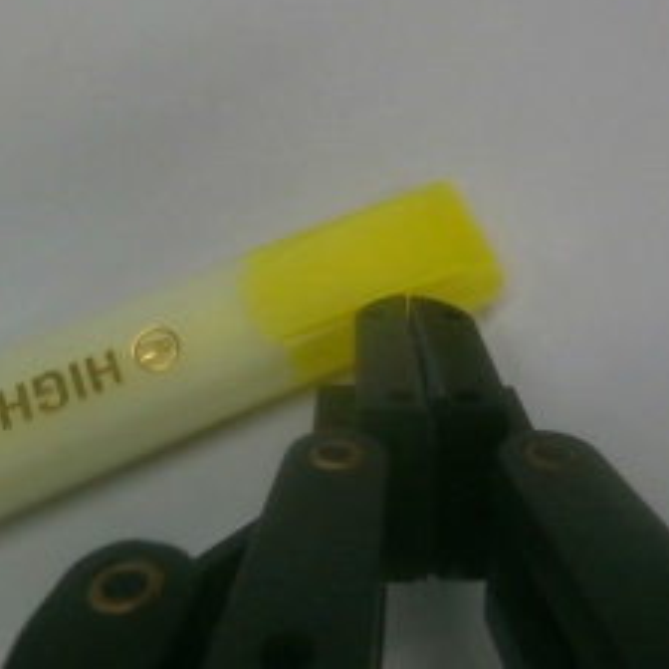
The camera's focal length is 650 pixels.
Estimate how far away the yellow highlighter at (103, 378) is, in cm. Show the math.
Real size ≈ 2.4 cm
Edge pixels: (78, 320), (138, 457)
Size in the image = √((138 - 78)² + (457 - 320)²) = 150 px
Distance = focal length × real size / size in the image = 650 × 2.4 / 150 = 10.4 cm
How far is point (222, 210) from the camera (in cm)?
12.3
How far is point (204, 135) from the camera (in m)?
0.129
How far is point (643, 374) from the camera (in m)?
0.112
